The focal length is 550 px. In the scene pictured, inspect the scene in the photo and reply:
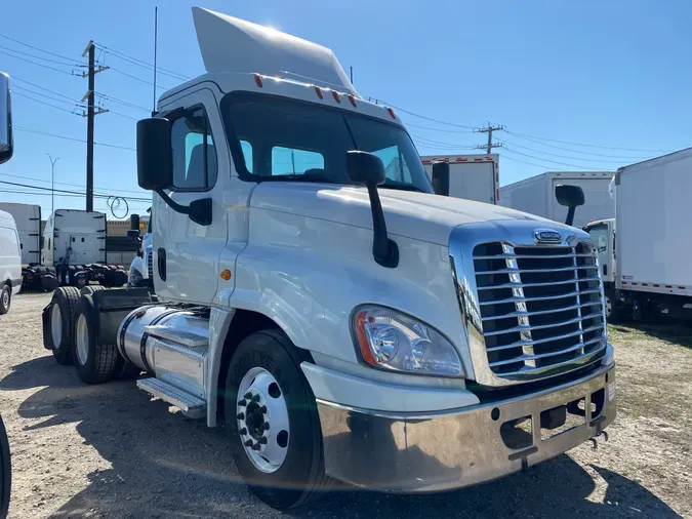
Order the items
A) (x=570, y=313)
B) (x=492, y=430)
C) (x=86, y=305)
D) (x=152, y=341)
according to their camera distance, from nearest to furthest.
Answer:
(x=492, y=430)
(x=570, y=313)
(x=152, y=341)
(x=86, y=305)

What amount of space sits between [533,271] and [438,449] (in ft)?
3.39

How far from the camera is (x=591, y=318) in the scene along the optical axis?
3.32 meters

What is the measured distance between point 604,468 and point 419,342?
2334mm

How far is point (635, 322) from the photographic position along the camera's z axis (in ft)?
40.6

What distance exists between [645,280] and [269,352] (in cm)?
1022

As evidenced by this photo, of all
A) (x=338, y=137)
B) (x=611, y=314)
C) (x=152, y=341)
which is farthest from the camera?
(x=611, y=314)

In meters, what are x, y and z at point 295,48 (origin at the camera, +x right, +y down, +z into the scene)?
(-0.44, -1.85, 4.82)

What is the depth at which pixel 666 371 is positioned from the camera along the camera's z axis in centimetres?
714

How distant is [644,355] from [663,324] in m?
4.50

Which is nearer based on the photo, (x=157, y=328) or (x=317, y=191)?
(x=317, y=191)

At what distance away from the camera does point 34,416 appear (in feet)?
17.2

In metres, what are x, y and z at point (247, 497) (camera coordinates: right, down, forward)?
(-0.63, 1.52, 3.50)

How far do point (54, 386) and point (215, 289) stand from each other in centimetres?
385

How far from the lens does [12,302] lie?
17594 millimetres

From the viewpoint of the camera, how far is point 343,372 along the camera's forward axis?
2.74 m

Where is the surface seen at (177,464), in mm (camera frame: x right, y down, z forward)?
(-1250, 1521, 4082)

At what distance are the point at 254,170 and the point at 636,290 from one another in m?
10.2

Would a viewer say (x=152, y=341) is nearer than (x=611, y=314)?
Yes

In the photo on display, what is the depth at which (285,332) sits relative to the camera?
3.11 m

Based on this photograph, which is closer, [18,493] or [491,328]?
[491,328]

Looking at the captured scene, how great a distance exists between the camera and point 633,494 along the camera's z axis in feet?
11.8

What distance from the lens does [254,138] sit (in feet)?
12.8
